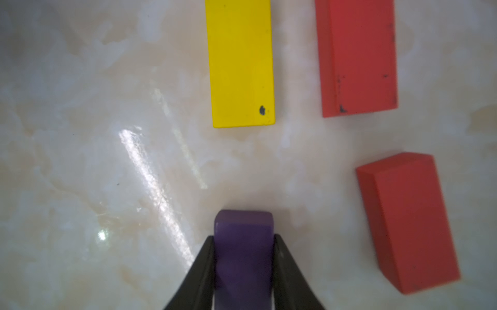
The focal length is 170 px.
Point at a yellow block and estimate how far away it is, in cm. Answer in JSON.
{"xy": [239, 20], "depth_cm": 8.0}
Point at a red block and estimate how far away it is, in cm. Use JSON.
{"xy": [399, 184], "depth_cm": 8.4}
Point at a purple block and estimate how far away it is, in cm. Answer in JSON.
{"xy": [244, 229], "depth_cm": 8.3}
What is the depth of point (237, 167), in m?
0.099
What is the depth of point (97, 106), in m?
0.097
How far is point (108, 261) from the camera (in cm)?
10.3
